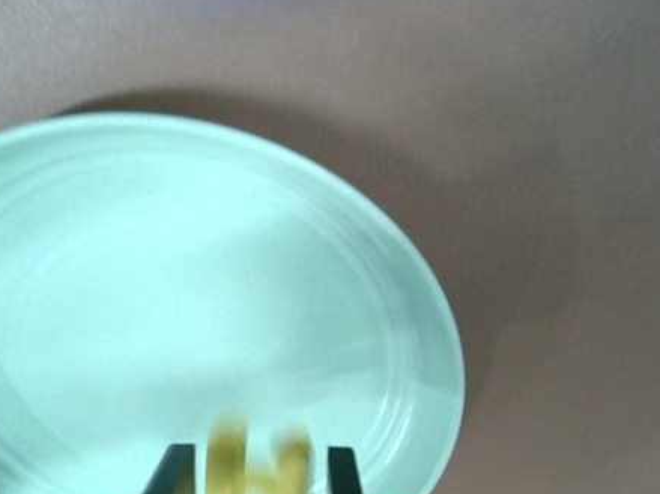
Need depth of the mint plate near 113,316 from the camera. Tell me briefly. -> Approximately 0.196 m.
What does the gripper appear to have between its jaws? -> It appears to have a blurry yellow object between its dark jaws.
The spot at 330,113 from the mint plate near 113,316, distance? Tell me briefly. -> Around 0.100 m.
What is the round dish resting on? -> A plain brownish surface.
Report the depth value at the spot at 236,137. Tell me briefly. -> It's 0.148 m away.
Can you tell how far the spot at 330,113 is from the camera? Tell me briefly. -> Estimated at 0.175 m.
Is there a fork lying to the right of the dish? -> No, there is no fork there.
